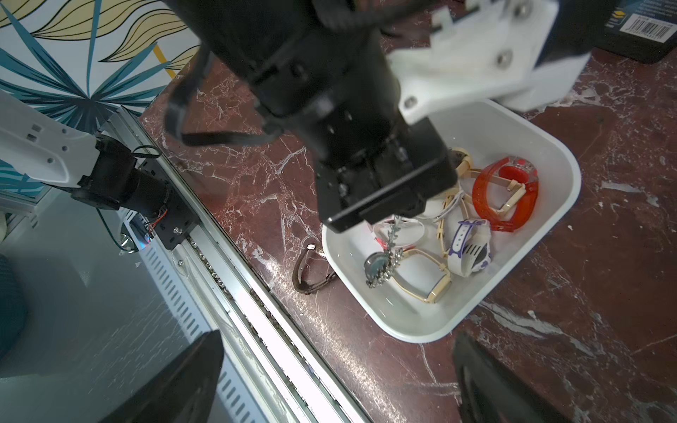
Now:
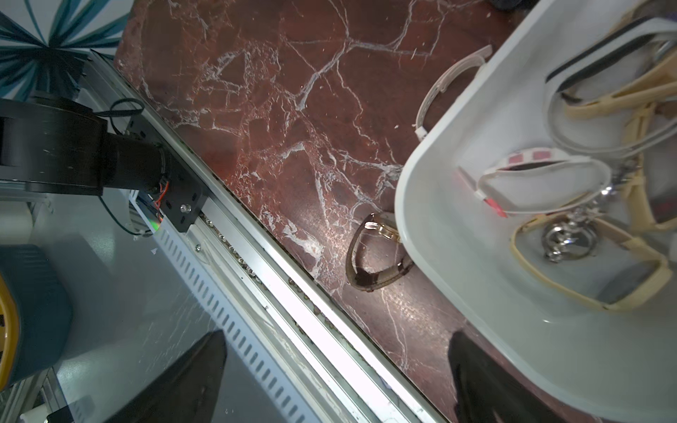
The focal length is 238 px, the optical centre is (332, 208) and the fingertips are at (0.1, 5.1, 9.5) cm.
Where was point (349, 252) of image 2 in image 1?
[296, 268]
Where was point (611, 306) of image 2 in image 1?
[426, 299]
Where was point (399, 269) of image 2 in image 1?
[327, 278]
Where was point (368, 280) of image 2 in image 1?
[307, 287]
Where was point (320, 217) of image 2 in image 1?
[280, 244]
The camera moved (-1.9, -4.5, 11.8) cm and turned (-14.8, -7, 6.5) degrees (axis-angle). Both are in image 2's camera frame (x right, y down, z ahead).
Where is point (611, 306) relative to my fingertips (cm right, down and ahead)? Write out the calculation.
In image 1: (426, 299)
Lens distortion: small
With the camera's turn undone = (426, 299) rotated by (14.8, 7, -6.5) degrees = (461, 224)
Parallax in x = 461 - 611 = -150 px
Pixels from centre = 461 - 332 = 129 px
Depth = (focal length * move right - pixels from centre * move ahead) / parallax = (238 * (-1.9) - 129 * 11.8) / (-150) = (-452.2 - 1522.2) / (-150) = -1974.4 / (-150) = 13.2 cm
Right of the camera: about 15.5 cm
Down from the camera: about 5.1 cm
Offset = (right, down, depth) - fingertips = (15.5, 5.1, 13.2) - (0.1, 5.1, 9.5) = (15.4, 0.0, 3.7) cm
Would closing now pinch that exact spot? no
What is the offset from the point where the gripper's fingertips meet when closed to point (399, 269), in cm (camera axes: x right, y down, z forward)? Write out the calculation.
In image 1: (327, 278)
Lens distortion: small
With the camera's turn undone = (327, 278) rotated by (14.8, 7, -6.5) degrees = (360, 213)
Parallax in y = 213 - 269 = -56 px
Pixels from centre = 213 - 208 = 5 px
Depth = (focal length * move down - pixels from centre * move ahead) / parallax = (238 * (-4.5) - 5 * 11.8) / (-56) = (-1071 - 59) / (-56) = -1130 / (-56) = 20.2 cm
Right of the camera: about 5.7 cm
Down from the camera: about 4.9 cm
Offset = (right, down, depth) - fingertips = (5.7, 4.9, 20.2) - (0.1, 5.1, 9.5) = (5.6, -0.2, 10.7) cm
Would closing now pinch that exact spot? no
